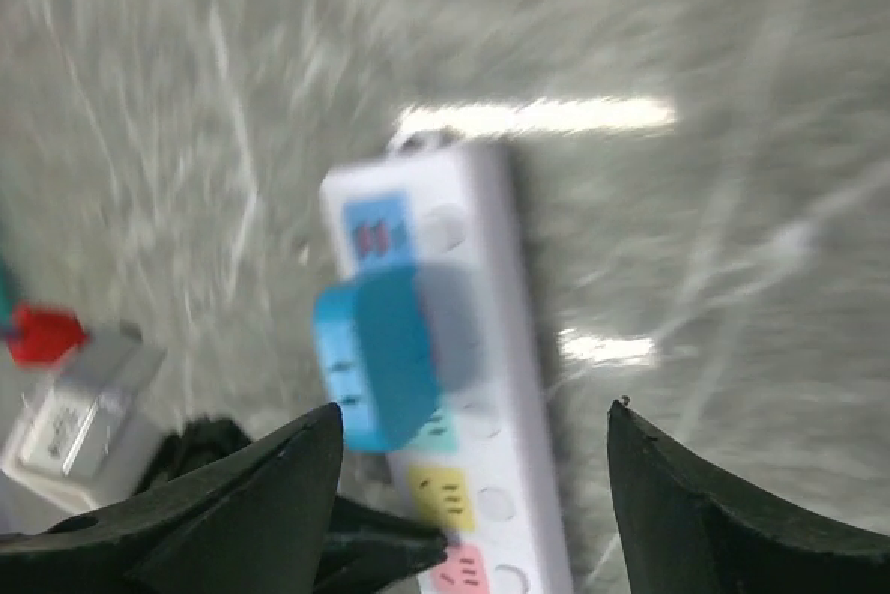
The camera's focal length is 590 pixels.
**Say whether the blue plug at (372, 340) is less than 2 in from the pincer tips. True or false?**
False

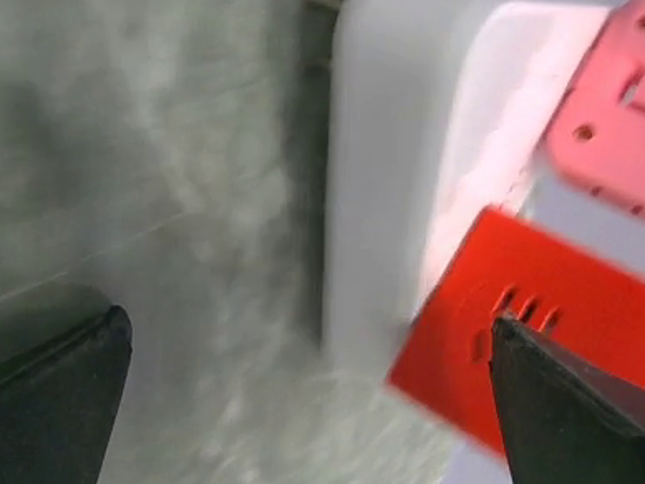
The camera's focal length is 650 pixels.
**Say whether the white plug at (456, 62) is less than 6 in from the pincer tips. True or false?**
True

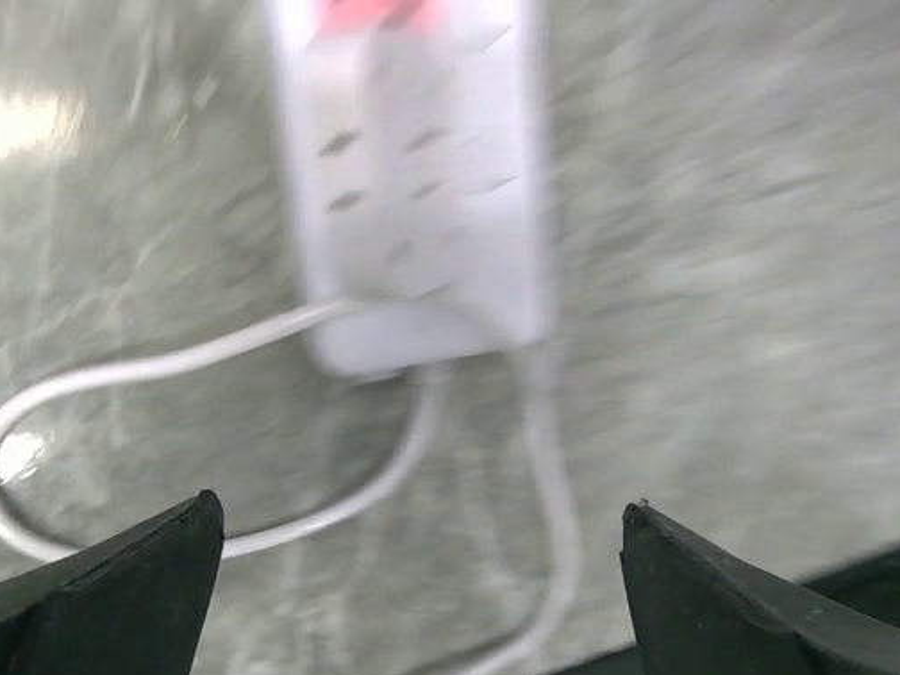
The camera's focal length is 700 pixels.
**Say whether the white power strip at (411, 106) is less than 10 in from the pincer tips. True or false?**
True

